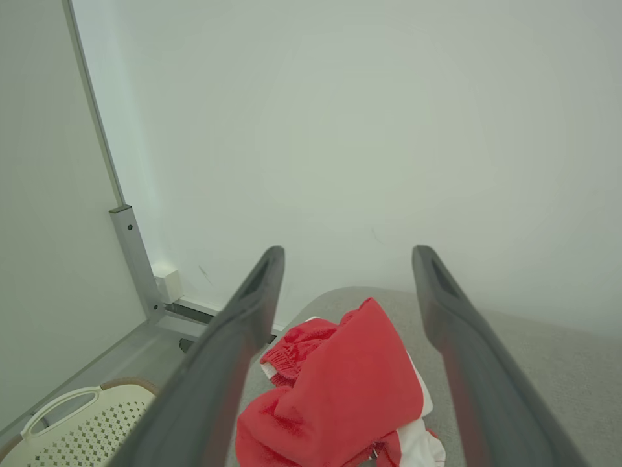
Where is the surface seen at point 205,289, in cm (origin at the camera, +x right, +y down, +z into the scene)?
(-27.1, 14.5, 82.7)

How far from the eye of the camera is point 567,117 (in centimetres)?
38.6

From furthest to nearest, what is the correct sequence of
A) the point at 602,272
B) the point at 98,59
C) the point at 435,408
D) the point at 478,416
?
the point at 98,59, the point at 602,272, the point at 435,408, the point at 478,416

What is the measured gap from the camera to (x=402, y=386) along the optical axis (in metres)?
0.236

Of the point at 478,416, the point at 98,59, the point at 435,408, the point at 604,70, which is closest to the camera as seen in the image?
the point at 478,416

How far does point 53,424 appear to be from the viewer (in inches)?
20.56

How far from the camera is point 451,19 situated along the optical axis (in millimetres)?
419

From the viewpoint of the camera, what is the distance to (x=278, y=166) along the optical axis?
0.615m

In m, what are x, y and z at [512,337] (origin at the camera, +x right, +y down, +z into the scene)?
(0.244, 0.126, 0.348)

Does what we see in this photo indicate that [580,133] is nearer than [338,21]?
Yes

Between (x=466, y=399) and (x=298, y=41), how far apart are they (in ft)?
1.918

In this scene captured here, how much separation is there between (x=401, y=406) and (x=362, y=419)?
3.4 centimetres

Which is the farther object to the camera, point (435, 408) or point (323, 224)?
point (323, 224)

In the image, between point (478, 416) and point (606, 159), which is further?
point (606, 159)

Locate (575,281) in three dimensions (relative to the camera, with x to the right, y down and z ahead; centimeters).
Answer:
(40.4, 7.3, 43.0)

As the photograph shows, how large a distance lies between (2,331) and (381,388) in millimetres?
681

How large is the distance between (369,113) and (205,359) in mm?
505

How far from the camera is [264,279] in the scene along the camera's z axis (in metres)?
0.092

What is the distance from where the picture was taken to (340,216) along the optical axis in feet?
1.917

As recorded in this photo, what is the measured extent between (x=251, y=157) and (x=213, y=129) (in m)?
0.101

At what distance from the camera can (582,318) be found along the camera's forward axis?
439mm

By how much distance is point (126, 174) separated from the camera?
75.1cm

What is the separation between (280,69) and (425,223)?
0.362m
